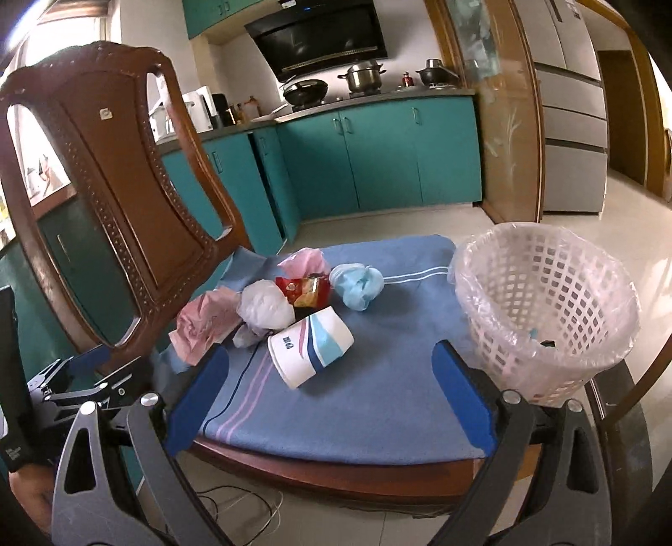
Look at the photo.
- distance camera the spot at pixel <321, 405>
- 23.1 cm
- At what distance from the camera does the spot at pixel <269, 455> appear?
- 19.6 cm
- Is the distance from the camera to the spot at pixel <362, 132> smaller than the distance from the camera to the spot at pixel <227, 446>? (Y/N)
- N
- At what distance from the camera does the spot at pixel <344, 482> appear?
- 16.3 cm
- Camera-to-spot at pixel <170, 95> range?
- 35.5 cm
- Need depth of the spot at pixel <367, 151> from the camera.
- 145.2 cm
